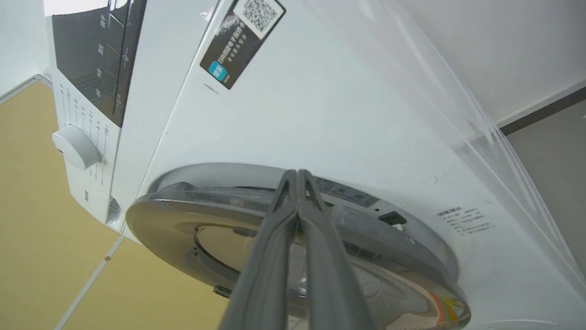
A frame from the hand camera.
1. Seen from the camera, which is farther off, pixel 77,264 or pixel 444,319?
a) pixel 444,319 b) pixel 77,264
b) pixel 77,264
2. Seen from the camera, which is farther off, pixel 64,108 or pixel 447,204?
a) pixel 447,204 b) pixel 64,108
b) pixel 64,108
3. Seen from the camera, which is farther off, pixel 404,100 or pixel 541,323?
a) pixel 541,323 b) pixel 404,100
a) pixel 541,323
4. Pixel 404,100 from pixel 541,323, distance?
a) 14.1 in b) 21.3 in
b) 21.3 in
